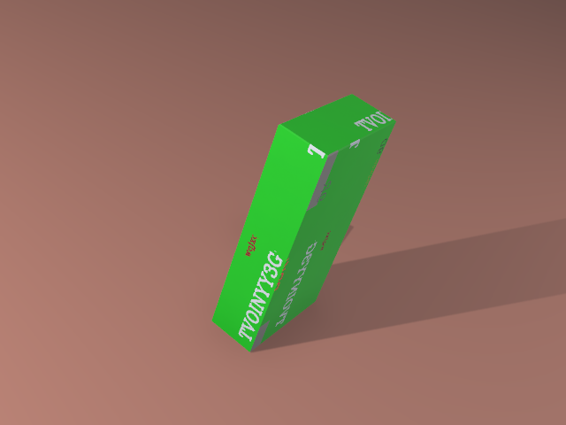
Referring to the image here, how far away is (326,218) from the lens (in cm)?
51.0

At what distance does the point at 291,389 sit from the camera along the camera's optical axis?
1.741ft

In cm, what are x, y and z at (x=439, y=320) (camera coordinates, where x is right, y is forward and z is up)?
(13.6, 64.1, -9.5)

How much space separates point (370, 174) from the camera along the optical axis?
0.532 metres

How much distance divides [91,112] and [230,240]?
215 millimetres

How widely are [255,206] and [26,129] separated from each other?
299mm

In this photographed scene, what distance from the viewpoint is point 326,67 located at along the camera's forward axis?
0.992 meters

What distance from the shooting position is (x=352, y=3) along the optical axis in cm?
122.9

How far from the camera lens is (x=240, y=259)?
0.518 metres

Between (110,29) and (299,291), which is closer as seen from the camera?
(299,291)

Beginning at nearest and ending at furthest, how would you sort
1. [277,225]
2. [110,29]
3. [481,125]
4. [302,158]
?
[302,158], [277,225], [110,29], [481,125]

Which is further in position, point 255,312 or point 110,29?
point 110,29

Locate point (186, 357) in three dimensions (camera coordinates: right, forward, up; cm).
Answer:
(-6.9, 52.5, -10.4)

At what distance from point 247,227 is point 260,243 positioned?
0.047 ft

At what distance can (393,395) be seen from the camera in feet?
1.823

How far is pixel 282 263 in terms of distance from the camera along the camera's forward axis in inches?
19.50

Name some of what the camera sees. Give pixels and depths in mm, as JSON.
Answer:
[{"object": "box", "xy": [300, 216], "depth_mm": 472}]

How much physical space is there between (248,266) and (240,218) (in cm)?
16.1
